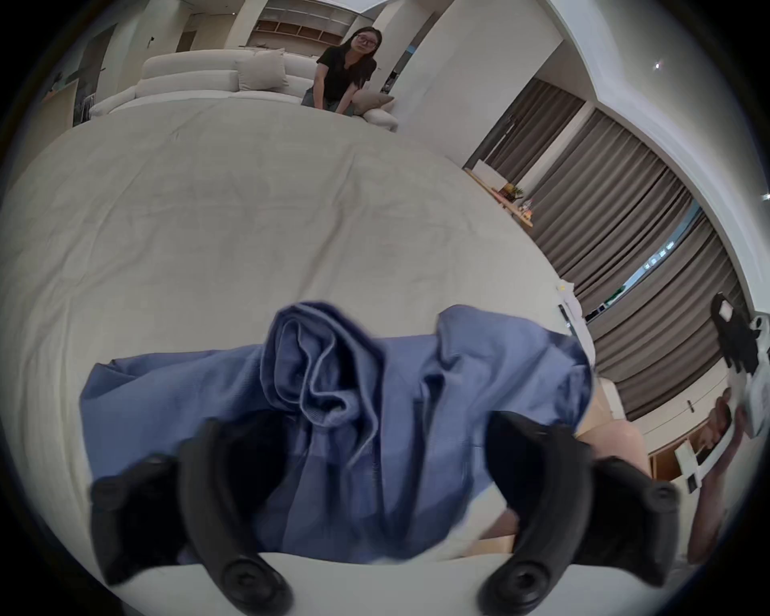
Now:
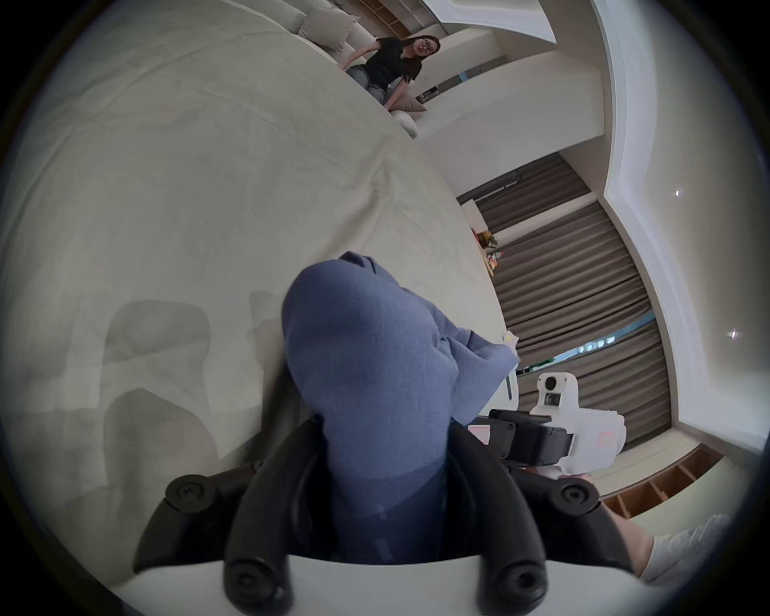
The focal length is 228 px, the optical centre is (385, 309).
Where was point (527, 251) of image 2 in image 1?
[555, 187]
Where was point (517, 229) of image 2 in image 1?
[537, 170]
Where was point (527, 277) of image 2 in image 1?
[566, 214]
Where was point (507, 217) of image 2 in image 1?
[522, 162]
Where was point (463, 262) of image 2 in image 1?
[480, 231]
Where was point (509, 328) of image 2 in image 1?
[566, 274]
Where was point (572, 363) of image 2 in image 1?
[644, 283]
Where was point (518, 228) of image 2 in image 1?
[537, 168]
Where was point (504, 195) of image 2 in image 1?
[509, 142]
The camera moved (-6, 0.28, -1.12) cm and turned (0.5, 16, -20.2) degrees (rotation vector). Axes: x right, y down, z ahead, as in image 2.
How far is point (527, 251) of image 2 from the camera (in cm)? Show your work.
In image 1: (555, 187)
Lens distortion: too large to triangulate
Depth ≈ 280.0 cm
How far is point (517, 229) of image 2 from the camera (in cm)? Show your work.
In image 1: (537, 170)
Lens distortion: too large to triangulate
Depth ≈ 286.5 cm
